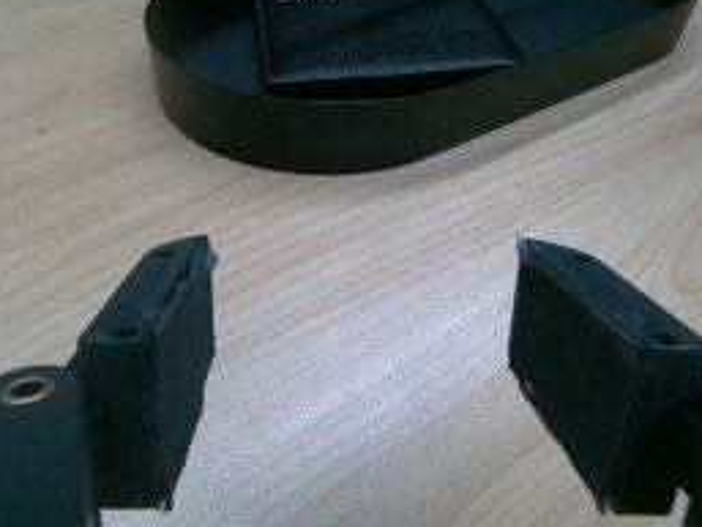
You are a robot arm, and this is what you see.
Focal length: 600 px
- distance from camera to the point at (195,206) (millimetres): 207
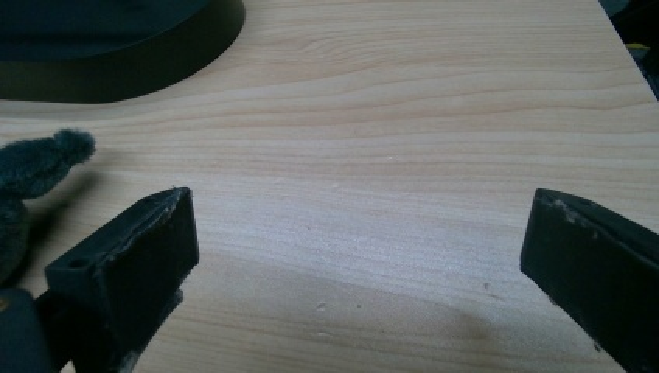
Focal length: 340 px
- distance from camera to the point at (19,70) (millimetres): 185
